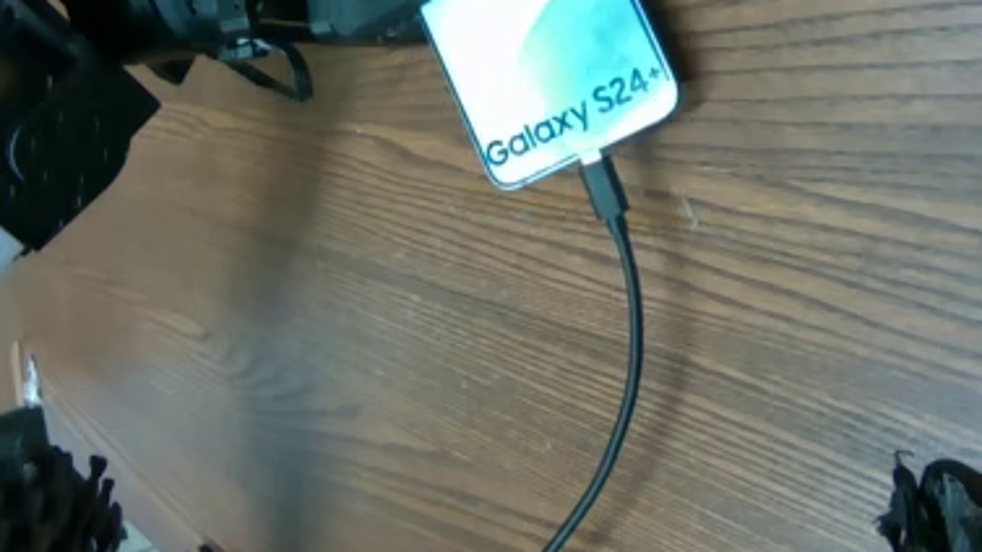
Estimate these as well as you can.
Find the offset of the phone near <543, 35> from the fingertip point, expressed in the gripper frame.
right: 0.8 cm, then up: 0.1 cm, then forward: 20.8 cm
